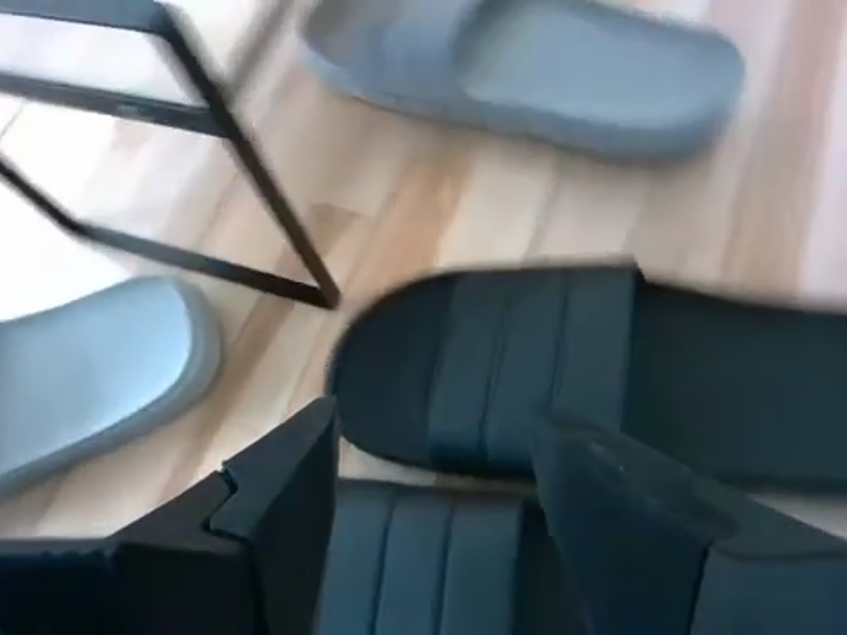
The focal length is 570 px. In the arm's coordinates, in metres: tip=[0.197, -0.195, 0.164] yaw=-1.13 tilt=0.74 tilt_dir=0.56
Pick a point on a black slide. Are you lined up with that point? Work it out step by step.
Black slide: pixel (786, 395)
Where the gripper would land, going straight down: (445, 488)
Gap right in the image ≈ 0.138 m
Gap up in the image ≈ 0.035 m
Image right, in the arm's axes = (cos(yaw), sin(yaw)) = (cos(-1.13), sin(-1.13)) = (0.427, -0.904)
Image up, in the arm's axes = (-sin(yaw), cos(yaw)) = (0.904, 0.427)
Move = gap right · image right + gap up · image up = 0.138 · (0.427, -0.904) + 0.035 · (0.904, 0.427) = (0.091, -0.110) m
Target = tip + move = (0.197, -0.195) + (0.091, -0.110) = (0.288, -0.305) m
Length of the move = √(0.091² + (-0.110)²) = 0.143 m
Lined up (within 0.02 m)? 0.143 ≥ 0.02, so no
